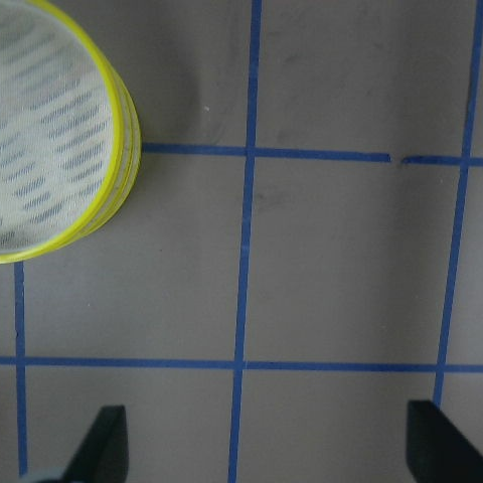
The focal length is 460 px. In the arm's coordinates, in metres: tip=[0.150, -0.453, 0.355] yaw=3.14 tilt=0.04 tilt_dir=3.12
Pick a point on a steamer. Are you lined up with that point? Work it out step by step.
Steamer: pixel (122, 121)
Going straight down, the gripper lands at: (227, 264)
Error right in the picture ~ -0.085 m
Error up in the picture ~ 0.136 m
Picture right, in the arm's axes = (cos(yaw), sin(yaw)) = (cos(3.14), sin(3.14)) = (-1.000, 0.002)
Picture up, in the arm's axes = (-sin(yaw), cos(yaw)) = (-0.002, -1.000)
Move = error right * picture right + error up * picture up = -0.085 * (-1.000, 0.002) + 0.136 * (-0.002, -1.000) = (0.085, -0.136) m
Goal = tip + move = (0.150, -0.453) + (0.085, -0.136) = (0.235, -0.589) m
Length of the move = sqrt(0.085**2 + (-0.136)**2) = 0.160 m
Lined up (within 0.02 m)? 0.160 >= 0.02, so no
